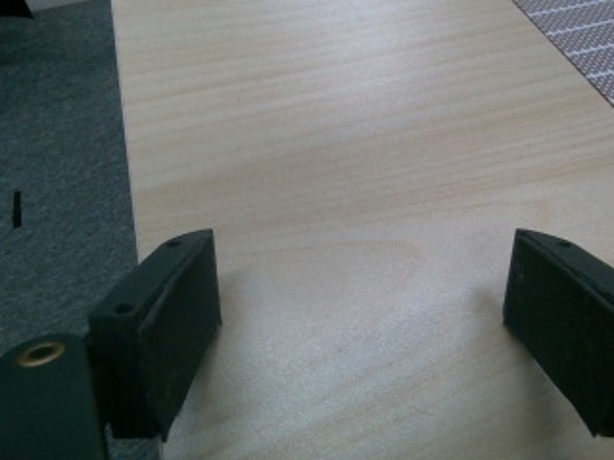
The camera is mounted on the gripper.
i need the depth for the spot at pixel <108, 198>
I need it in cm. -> I'd estimate 92 cm.
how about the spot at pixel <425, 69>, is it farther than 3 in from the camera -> yes
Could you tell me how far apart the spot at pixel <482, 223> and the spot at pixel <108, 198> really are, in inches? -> Around 37 in.
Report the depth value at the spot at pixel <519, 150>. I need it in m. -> I'd say 0.13 m.
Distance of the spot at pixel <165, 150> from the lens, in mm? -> Somewhere near 133 mm.
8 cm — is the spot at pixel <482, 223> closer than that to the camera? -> no
